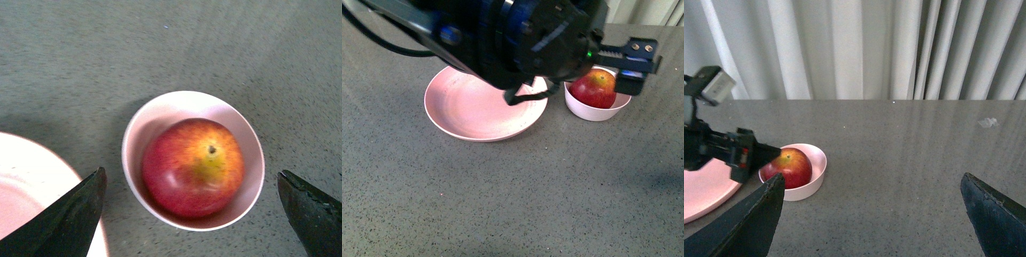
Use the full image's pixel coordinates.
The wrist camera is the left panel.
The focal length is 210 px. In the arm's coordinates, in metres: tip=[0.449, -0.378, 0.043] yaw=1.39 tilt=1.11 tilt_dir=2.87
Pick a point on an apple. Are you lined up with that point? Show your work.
Apple: at (192, 166)
Where the gripper would land if it went straight down: (166, 205)
Gap right in the image ≈ 0.011 m
Gap up in the image ≈ 0.018 m
Image right, in the arm's axes = (cos(yaw), sin(yaw)) = (cos(1.39), sin(1.39)) = (0.180, 0.984)
Image up, in the arm's axes = (-sin(yaw), cos(yaw)) = (-0.984, 0.180)
Move = gap right * image right + gap up * image up = 0.011 * (0.180, 0.984) + 0.018 * (-0.984, 0.180) = (-0.016, 0.014) m
Target = tip + move = (0.449, -0.378) + (-0.016, 0.014) = (0.433, -0.364) m
Distance to move = sqrt((-0.016)^2 + 0.014^2) = 0.021 m
Lined up (within 0.02 m)? 0.021 >= 0.02, so no
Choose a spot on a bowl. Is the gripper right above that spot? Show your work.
Bowl: at (147, 125)
Where the gripper would land if it went straight down: (166, 205)
Gap right in the image ≈ -0.018 m
Gap up in the image ≈ 0.068 m
Image right, in the arm's axes = (cos(yaw), sin(yaw)) = (cos(1.39), sin(1.39)) = (0.180, 0.984)
Image up, in the arm's axes = (-sin(yaw), cos(yaw)) = (-0.984, 0.180)
Move = gap right * image right + gap up * image up = -0.018 * (0.180, 0.984) + 0.068 * (-0.984, 0.180) = (-0.070, -0.005) m
Target = tip + move = (0.449, -0.378) + (-0.070, -0.005) = (0.379, -0.383) m
Distance to move = sqrt((-0.070)^2 + (-0.005)^2) = 0.070 m
Lined up (within 0.02 m)? 0.070 >= 0.02, so no
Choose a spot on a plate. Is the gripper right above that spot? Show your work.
Plate: at (16, 173)
Where the gripper would land if it went straight down: (166, 205)
Gap right in the image ≈ -0.119 m
Gap up in the image ≈ 0.026 m
Image right, in the arm's axes = (cos(yaw), sin(yaw)) = (cos(1.39), sin(1.39)) = (0.180, 0.984)
Image up, in the arm's axes = (-sin(yaw), cos(yaw)) = (-0.984, 0.180)
Move = gap right * image right + gap up * image up = -0.119 * (0.180, 0.984) + 0.026 * (-0.984, 0.180) = (-0.047, -0.112) m
Target = tip + move = (0.449, -0.378) + (-0.047, -0.112) = (0.402, -0.490) m
Distance to move = sqrt((-0.047)^2 + (-0.112)^2) = 0.121 m
Lined up (within 0.02 m)? 0.121 >= 0.02, so no
